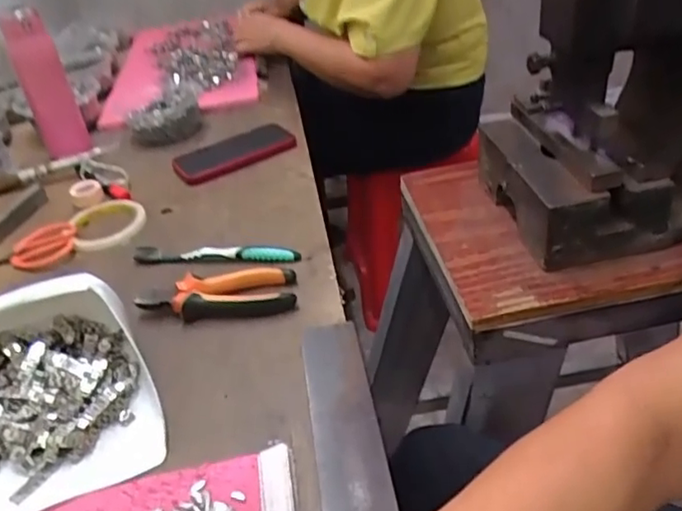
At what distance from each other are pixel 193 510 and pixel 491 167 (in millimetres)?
489

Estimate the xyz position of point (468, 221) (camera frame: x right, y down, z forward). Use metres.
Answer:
(0.155, -0.042, 0.727)

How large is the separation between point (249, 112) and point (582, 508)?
801 mm

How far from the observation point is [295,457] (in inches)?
17.35

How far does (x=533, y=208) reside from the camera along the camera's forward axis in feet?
1.967

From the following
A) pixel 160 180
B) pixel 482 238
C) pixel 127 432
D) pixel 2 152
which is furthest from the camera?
pixel 2 152

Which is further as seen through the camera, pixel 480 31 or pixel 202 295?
pixel 480 31

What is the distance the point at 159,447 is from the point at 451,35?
98.5cm

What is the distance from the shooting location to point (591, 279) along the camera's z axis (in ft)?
1.972

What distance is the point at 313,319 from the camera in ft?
1.818

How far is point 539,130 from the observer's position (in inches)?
27.46

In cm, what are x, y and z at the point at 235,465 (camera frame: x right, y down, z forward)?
(-7.5, 14.8, 42.9)

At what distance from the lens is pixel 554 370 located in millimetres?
641

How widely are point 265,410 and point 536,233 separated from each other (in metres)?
0.327

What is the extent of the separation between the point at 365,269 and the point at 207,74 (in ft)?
2.224

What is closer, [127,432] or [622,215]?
[127,432]

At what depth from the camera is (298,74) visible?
116.6 cm

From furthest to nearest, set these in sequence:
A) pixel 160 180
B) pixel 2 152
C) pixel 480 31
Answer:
1. pixel 480 31
2. pixel 2 152
3. pixel 160 180

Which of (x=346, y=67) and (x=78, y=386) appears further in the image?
(x=346, y=67)

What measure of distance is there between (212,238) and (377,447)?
0.347 m

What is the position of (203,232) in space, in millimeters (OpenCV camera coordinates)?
(-161, -27, 701)

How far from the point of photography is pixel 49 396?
0.472 meters

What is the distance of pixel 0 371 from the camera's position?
0.488 m
